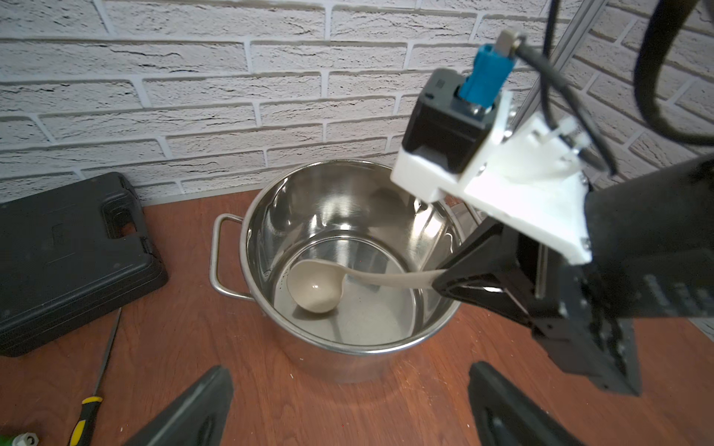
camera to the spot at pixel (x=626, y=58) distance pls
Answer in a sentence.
Along the camera's viewing axis, the spot at pixel (x=626, y=58) is 51 cm out.
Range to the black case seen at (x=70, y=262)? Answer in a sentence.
Judging by eye, the black case seen at (x=70, y=262) is 34 cm from the camera.
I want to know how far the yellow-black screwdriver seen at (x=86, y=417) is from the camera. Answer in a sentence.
The camera sees the yellow-black screwdriver seen at (x=86, y=417) at a depth of 29 cm.
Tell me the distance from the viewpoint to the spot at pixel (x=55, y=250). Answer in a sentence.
The spot at pixel (x=55, y=250) has a depth from the camera of 35 cm.
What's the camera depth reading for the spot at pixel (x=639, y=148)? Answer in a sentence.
Relative to the camera, the spot at pixel (x=639, y=148) sits at a depth of 52 cm.
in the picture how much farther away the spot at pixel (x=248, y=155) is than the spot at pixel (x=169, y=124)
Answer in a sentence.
How much farther the spot at pixel (x=248, y=155) is than the spot at pixel (x=169, y=124) from the camera: 9 cm.
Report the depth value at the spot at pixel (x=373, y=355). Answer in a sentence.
The camera sees the spot at pixel (x=373, y=355) at a depth of 22 cm.
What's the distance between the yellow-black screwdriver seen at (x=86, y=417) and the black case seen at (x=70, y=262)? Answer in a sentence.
Measured point to point, the yellow-black screwdriver seen at (x=86, y=417) and the black case seen at (x=70, y=262) are 19 cm apart.
